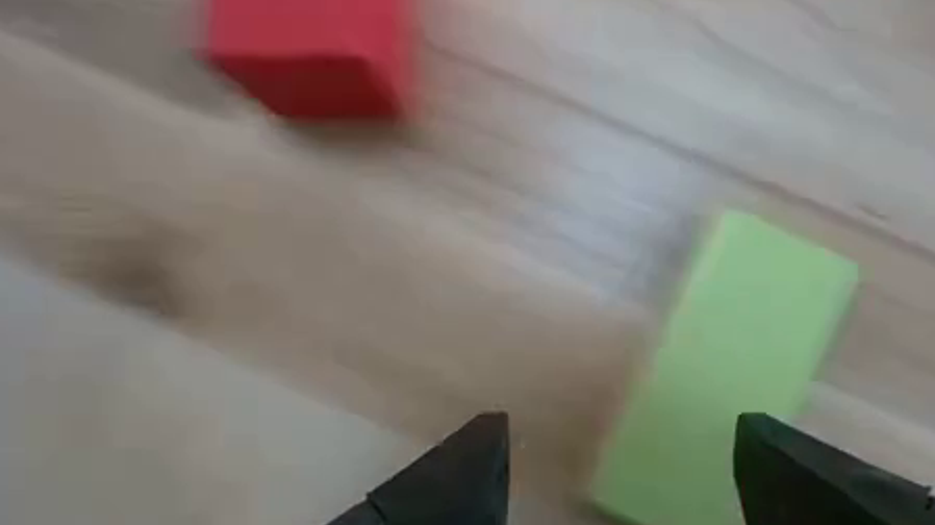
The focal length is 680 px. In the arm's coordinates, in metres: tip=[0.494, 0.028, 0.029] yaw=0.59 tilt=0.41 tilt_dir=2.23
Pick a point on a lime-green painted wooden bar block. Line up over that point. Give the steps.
Lime-green painted wooden bar block: pixel (723, 373)
Spot straight below the gripper: (624, 426)
Error right in the picture ≈ 0.019 m
Error up in the picture ≈ 0.010 m
Picture right, in the arm's axes = (cos(yaw), sin(yaw)) = (cos(0.59), sin(0.59)) = (0.831, 0.556)
Picture up, in the arm's axes = (-sin(yaw), cos(yaw)) = (-0.556, 0.831)
Move = error right * picture right + error up * picture up = 0.019 * (0.831, 0.556) + 0.010 * (-0.556, 0.831) = (0.010, 0.019) m
Goal = tip + move = (0.494, 0.028) + (0.010, 0.019) = (0.504, 0.047) m
Distance to move = sqrt(0.010^2 + 0.019^2) = 0.021 m
Already lined up (within 0.02 m)? 0.021 >= 0.02, so no
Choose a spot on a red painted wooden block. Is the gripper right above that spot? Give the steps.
Red painted wooden block: pixel (309, 23)
Spot straight below the gripper: (624, 426)
Error right in the picture ≈ -0.052 m
Error up in the picture ≈ 0.068 m
Picture right, in the arm's axes = (cos(yaw), sin(yaw)) = (cos(0.59), sin(0.59)) = (0.831, 0.556)
Picture up, in the arm's axes = (-sin(yaw), cos(yaw)) = (-0.556, 0.831)
Move = error right * picture right + error up * picture up = -0.052 * (0.831, 0.556) + 0.068 * (-0.556, 0.831) = (-0.081, 0.028) m
Goal = tip + move = (0.494, 0.028) + (-0.081, 0.028) = (0.413, 0.056) m
Distance to move = sqrt((-0.081)^2 + 0.028^2) = 0.086 m
Lined up (within 0.02 m)? 0.086 >= 0.02, so no
